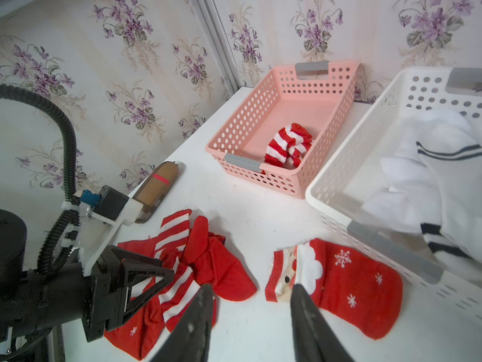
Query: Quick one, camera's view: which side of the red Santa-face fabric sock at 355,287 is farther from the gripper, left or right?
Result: right
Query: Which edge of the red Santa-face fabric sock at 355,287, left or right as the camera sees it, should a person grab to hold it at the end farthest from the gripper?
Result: right
